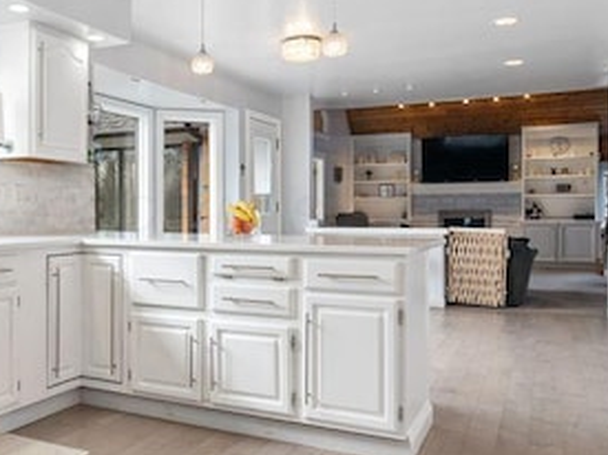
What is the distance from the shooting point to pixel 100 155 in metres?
6.30

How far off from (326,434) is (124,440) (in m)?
0.93

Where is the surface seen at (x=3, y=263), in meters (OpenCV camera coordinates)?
(-1.40, 0.17, 2.89)

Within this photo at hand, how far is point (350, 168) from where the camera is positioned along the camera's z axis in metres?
13.7

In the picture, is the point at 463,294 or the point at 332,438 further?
the point at 463,294

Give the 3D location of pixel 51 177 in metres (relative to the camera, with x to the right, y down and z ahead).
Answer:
(-1.65, -0.32, 4.10)

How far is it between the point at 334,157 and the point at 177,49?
7.54m

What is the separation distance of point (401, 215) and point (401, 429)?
10.9 metres

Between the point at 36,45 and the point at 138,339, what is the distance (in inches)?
69.5

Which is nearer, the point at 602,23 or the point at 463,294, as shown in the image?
the point at 602,23

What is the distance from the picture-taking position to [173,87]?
6109 mm

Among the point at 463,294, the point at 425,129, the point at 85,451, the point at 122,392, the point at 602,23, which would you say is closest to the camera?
the point at 85,451

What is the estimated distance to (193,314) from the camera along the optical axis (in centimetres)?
322

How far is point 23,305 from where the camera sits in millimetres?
3028

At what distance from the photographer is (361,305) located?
9.64ft

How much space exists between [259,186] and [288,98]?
1.38 meters

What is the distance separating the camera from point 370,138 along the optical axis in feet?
45.2

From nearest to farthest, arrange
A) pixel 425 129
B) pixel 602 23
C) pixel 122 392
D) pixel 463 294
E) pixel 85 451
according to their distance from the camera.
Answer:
1. pixel 85 451
2. pixel 122 392
3. pixel 602 23
4. pixel 463 294
5. pixel 425 129

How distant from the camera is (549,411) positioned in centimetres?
389

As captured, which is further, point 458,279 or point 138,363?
point 458,279

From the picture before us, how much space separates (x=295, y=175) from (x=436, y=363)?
167 inches

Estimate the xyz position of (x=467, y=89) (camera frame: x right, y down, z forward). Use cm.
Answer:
(195, -172, 873)

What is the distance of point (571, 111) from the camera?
12.2 m
